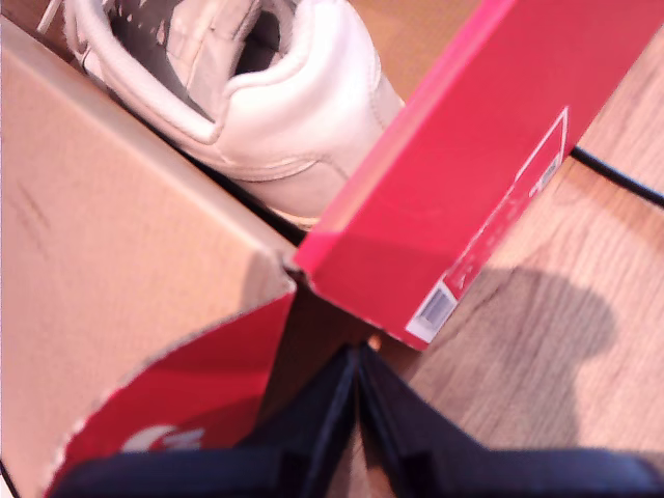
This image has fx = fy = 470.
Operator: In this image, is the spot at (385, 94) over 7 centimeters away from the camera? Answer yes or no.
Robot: Yes
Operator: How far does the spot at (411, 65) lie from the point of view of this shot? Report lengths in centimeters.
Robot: 23 centimeters
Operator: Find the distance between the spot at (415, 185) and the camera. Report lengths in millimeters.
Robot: 95 millimeters
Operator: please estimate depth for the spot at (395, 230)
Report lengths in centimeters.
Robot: 10 centimeters
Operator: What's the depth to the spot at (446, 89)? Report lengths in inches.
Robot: 3 inches
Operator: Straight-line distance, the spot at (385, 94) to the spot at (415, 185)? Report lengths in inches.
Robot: 3 inches
